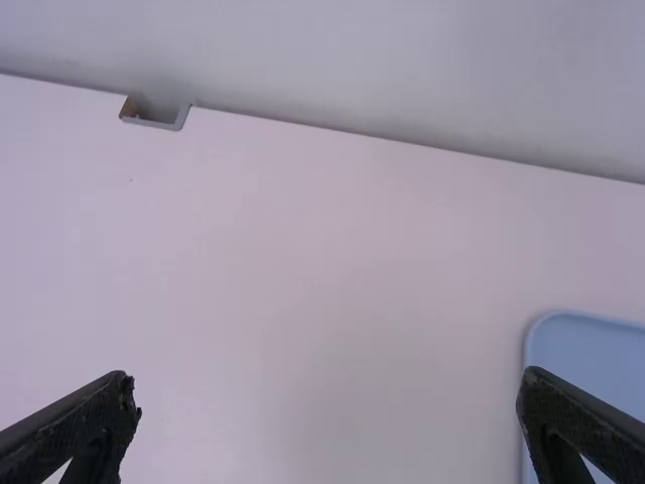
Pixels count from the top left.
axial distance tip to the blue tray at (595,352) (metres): 0.168
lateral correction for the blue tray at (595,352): right
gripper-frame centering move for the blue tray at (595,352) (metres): 0.208 right and 0.133 down
